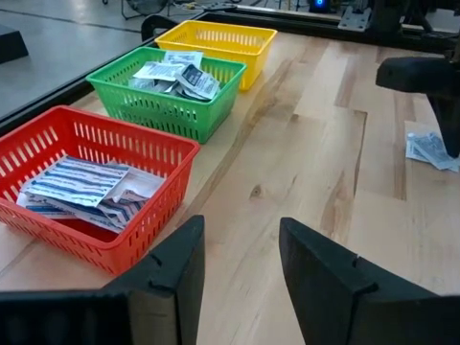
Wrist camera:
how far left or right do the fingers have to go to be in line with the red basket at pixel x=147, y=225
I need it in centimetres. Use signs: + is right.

-5.9

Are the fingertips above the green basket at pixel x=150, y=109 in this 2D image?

no

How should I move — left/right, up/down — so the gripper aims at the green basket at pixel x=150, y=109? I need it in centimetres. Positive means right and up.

[-8.0, +0.9]

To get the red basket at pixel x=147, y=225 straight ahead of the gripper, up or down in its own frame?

down

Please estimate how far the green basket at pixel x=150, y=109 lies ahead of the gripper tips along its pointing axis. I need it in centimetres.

23.5

